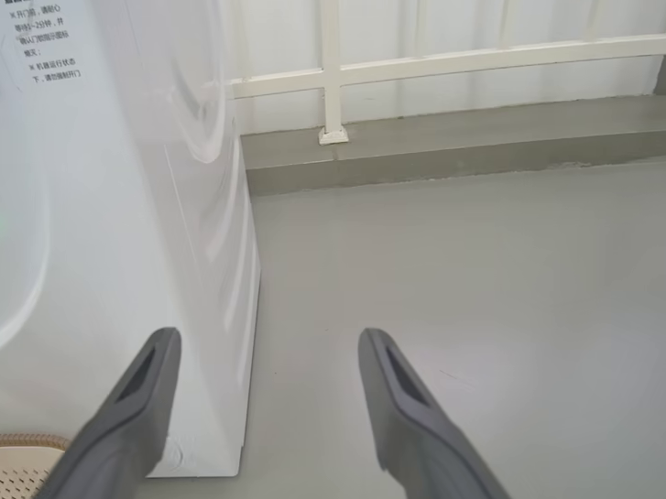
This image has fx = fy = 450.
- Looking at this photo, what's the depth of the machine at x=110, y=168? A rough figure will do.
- 0.28 metres from the camera.
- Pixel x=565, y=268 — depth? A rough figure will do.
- Depth: 0.87 metres.
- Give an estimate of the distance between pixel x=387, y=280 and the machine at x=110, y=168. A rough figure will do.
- Approximately 0.63 metres.
